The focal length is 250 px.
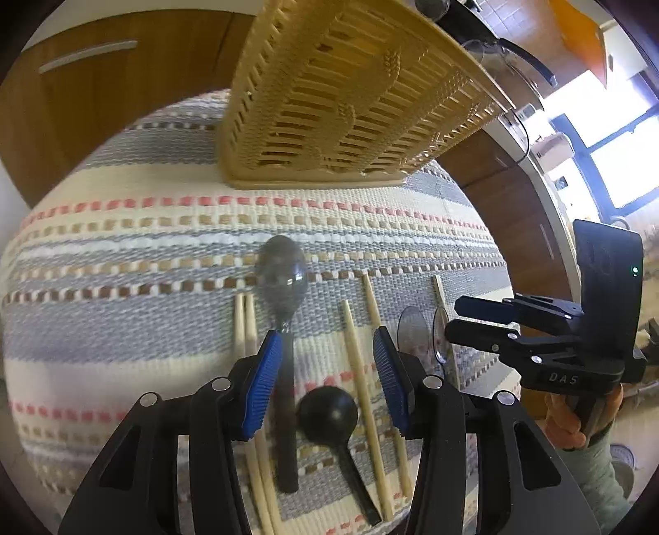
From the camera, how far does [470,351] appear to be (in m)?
0.230

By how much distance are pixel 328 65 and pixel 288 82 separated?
0.019 meters

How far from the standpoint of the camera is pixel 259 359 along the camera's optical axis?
0.096 metres

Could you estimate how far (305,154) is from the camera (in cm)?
14.4

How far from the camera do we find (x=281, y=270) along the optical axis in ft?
0.507

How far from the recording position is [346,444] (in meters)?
0.139

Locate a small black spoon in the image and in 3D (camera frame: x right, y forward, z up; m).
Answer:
(330,416), at (0.000, 0.130, -0.083)

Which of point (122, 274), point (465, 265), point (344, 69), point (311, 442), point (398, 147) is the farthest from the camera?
point (465, 265)

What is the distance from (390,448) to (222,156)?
240mm

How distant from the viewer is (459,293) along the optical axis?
0.245 metres

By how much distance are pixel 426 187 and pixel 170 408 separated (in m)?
0.301

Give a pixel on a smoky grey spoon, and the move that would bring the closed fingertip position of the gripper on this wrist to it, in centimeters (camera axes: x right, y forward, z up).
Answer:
(284,288), offset (-2.7, 2.2, 2.6)

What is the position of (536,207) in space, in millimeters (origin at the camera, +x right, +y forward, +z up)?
(776, 693, 250)

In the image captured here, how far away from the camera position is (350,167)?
173mm

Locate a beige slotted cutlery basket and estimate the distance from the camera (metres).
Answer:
[350,95], 0.100 metres

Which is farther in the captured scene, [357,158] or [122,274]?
[357,158]

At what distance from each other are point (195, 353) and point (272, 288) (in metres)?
0.059

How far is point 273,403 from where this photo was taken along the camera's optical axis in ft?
0.419

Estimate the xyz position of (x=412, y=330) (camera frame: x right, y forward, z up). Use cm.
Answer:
(6.7, 19.5, -4.6)
